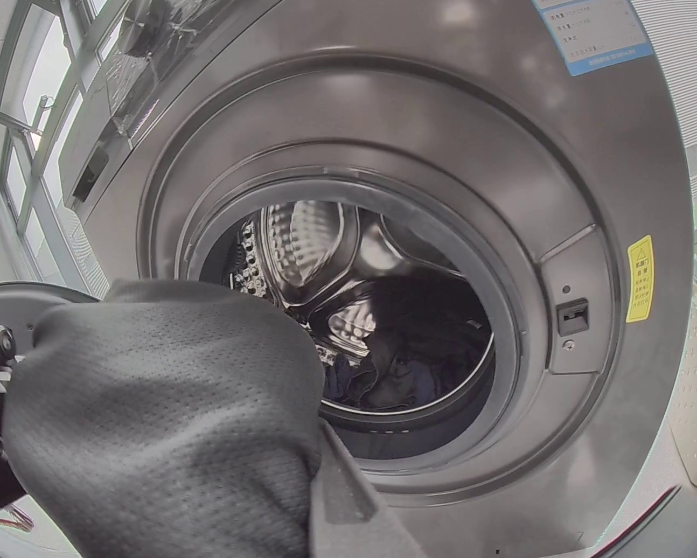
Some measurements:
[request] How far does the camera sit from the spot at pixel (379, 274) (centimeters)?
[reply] 49.8cm
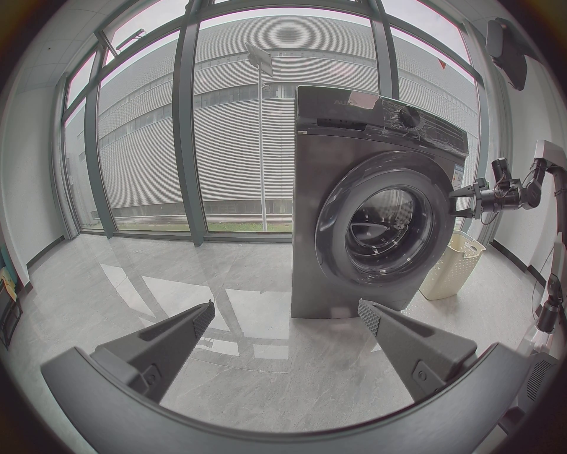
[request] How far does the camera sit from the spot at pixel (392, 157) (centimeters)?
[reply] 32.3cm
